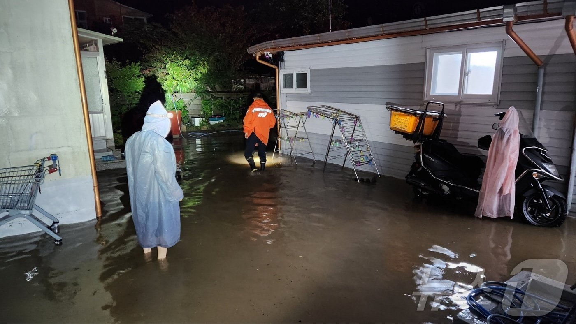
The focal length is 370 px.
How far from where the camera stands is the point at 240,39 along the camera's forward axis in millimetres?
16922

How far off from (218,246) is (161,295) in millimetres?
1154

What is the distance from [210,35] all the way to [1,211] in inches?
512

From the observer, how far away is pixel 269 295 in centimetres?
360

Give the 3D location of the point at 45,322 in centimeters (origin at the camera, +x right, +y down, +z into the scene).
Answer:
(-215, 142, 325)

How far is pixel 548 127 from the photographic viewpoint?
5512 millimetres

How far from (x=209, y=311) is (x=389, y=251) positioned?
227 cm

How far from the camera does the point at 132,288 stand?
3740 mm

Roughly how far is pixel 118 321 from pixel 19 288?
1394 millimetres

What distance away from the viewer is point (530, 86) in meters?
5.64

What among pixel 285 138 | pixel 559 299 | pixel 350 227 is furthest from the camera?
pixel 285 138

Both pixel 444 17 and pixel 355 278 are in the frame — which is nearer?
pixel 355 278

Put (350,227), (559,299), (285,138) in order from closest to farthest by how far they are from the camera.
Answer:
(559,299) → (350,227) → (285,138)

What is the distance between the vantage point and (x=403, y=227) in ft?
17.0

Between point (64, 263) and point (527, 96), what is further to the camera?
point (527, 96)

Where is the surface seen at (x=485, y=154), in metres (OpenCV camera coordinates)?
(3.37, -0.12, 6.24)

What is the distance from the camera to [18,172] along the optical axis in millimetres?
4922

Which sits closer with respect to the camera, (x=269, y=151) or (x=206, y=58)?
(x=269, y=151)

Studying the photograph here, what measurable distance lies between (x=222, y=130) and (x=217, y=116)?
782mm

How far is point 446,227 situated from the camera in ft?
16.9

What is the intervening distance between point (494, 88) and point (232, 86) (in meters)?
13.0

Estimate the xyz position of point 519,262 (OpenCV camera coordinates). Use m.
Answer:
(2.62, 1.14, 4.15)

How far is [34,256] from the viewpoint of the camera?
14.7 ft
